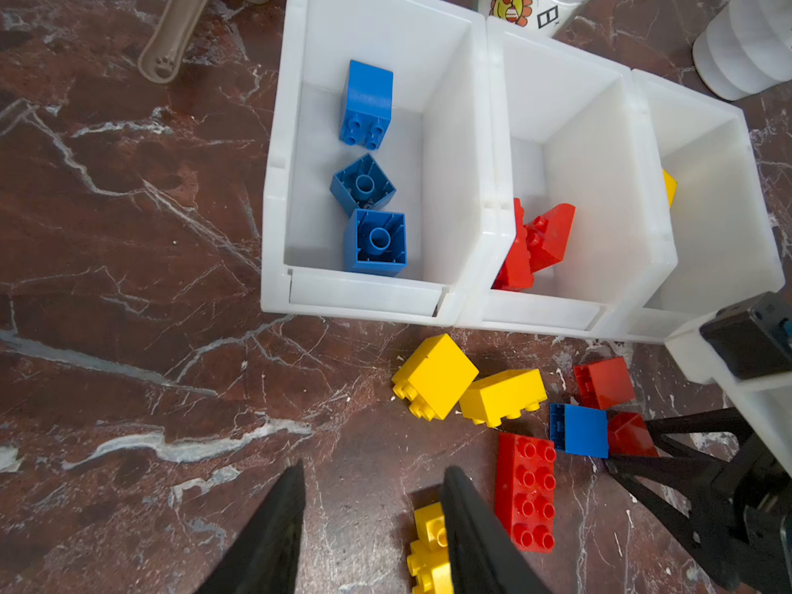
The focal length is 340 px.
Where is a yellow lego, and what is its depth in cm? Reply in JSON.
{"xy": [512, 390], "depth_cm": 21.8}
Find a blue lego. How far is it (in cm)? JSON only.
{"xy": [367, 102], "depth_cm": 22.9}
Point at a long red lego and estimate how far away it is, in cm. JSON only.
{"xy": [525, 512], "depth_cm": 21.5}
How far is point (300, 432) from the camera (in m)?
0.207
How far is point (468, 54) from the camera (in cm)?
21.0
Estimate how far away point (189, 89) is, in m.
0.233
